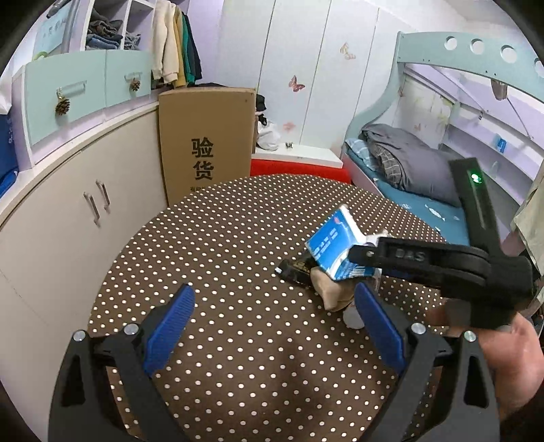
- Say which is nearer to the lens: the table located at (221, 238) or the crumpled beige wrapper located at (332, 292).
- the crumpled beige wrapper
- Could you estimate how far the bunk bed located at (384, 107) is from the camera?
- 1380 millimeters
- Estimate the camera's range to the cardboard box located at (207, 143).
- 873 millimeters
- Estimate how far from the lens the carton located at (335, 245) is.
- 201 millimeters
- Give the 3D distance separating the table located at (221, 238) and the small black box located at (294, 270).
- 100 millimeters
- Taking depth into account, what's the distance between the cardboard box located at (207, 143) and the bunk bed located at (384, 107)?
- 1479 millimeters
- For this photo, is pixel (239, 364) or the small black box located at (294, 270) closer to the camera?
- pixel (239, 364)
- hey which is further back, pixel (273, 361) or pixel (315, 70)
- pixel (315, 70)
